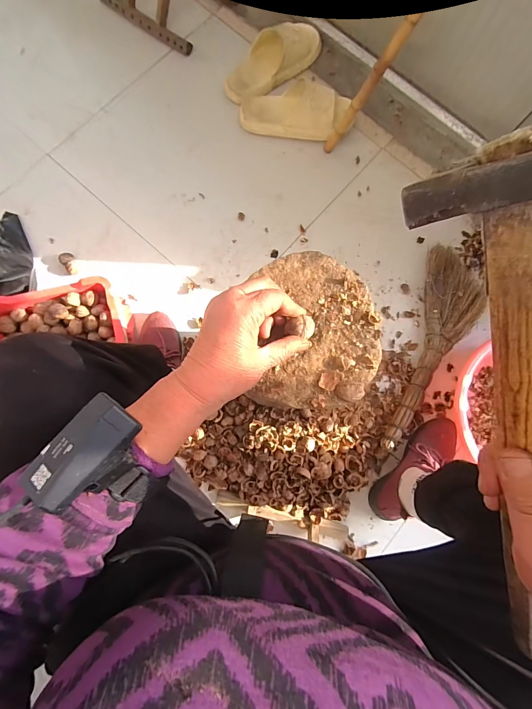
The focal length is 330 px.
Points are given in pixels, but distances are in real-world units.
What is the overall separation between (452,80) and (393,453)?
900 mm

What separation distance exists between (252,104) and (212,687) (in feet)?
3.425

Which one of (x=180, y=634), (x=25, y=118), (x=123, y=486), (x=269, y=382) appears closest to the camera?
(x=180, y=634)

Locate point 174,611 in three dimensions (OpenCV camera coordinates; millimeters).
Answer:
(-53, 149, 190)

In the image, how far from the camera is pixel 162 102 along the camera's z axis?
0.852 metres

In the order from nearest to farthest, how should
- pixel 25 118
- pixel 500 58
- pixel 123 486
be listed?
pixel 123 486 → pixel 500 58 → pixel 25 118

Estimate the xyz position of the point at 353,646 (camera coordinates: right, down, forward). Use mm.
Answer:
(52, 173, 194)

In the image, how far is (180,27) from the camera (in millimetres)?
894

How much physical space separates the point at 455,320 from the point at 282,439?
0.486 metres

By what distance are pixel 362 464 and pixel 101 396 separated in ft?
2.021

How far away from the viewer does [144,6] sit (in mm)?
860

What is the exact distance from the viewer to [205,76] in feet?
2.819

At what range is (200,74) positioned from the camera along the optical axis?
859mm

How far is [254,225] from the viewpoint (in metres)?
0.811

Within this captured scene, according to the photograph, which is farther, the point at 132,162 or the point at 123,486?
the point at 132,162

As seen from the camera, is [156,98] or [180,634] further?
[156,98]

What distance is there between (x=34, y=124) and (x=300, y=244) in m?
0.722

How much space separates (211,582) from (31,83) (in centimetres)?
118.6

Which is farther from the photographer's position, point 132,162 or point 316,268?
point 132,162

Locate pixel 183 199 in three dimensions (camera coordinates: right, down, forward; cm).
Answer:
(-20.3, -38.1, 80.8)

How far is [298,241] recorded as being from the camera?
2.639 ft

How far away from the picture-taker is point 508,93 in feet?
2.412

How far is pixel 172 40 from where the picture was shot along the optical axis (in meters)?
0.869
